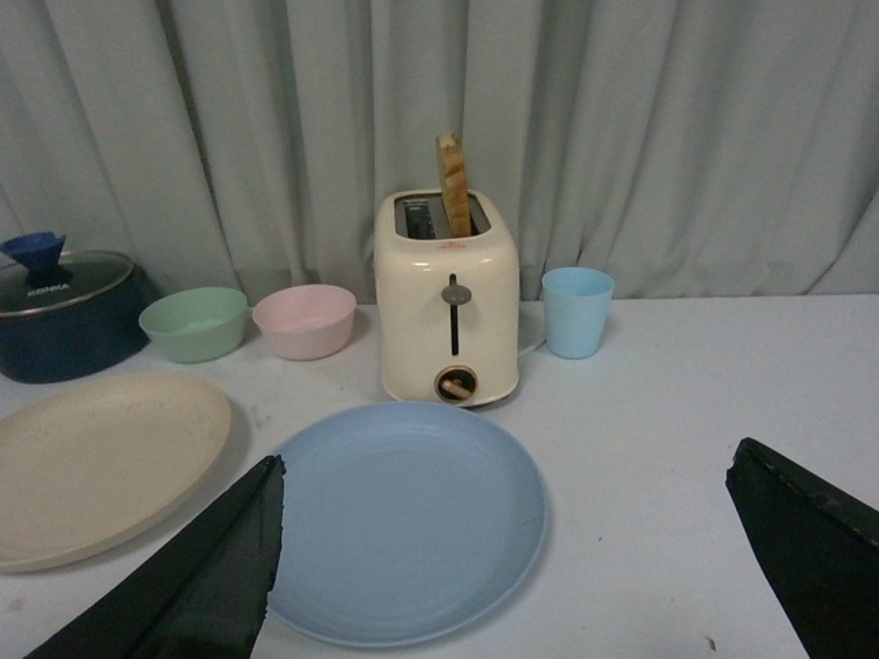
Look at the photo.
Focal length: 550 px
Q: How many centimetres is the toaster from the camera along each axis? The axes are x right, y up, z backward; give signed x, y, z.
A: 0.6, 3.6, -44.5
